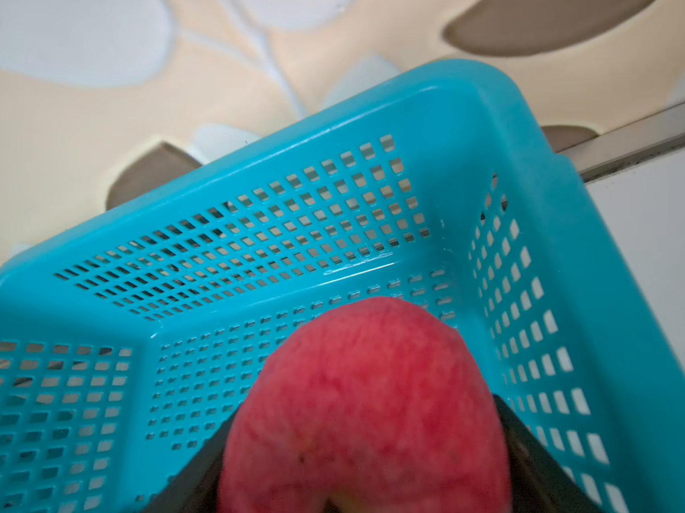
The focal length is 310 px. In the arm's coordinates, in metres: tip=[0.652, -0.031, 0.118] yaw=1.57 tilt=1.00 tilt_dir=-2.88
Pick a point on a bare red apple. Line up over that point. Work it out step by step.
Bare red apple: pixel (367, 425)
Spot straight below the gripper: (368, 416)
Gap right in the picture ~ 0.013 m
Gap up in the picture ~ -0.002 m
Picture right, in the arm's axes = (cos(yaw), sin(yaw)) = (cos(1.57), sin(1.57)) = (0.001, 1.000)
Picture up, in the arm's axes = (-sin(yaw), cos(yaw)) = (-1.000, 0.001)
Move = gap right * picture right + gap up * picture up = 0.013 * (0.001, 1.000) + (-0.002) * (-1.000, 0.001) = (0.002, 0.013) m
Target = tip + move = (0.652, -0.031) + (0.002, 0.013) = (0.654, -0.018) m
Length of the move = sqrt(0.002**2 + 0.013**2) = 0.013 m
Lined up already (within 0.02 m)? 0.013 < 0.02, so yes
